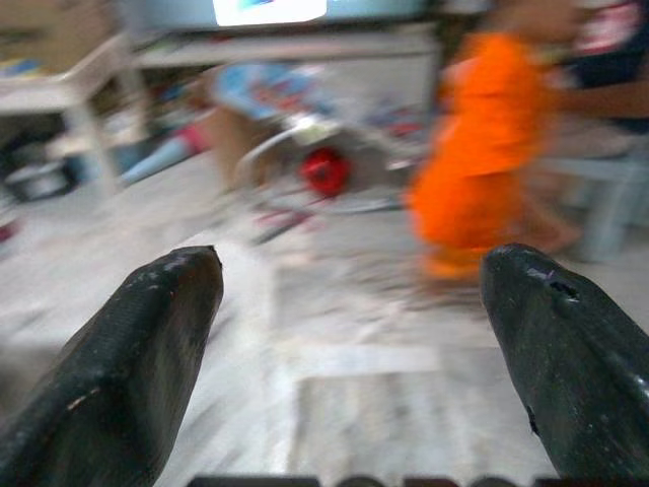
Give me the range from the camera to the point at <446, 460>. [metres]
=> 0.745 metres
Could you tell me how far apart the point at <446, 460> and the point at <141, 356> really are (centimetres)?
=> 81.7 centimetres
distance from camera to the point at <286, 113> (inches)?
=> 42.7 inches
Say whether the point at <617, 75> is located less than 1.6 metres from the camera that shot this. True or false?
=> true
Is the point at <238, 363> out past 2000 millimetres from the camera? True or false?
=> false
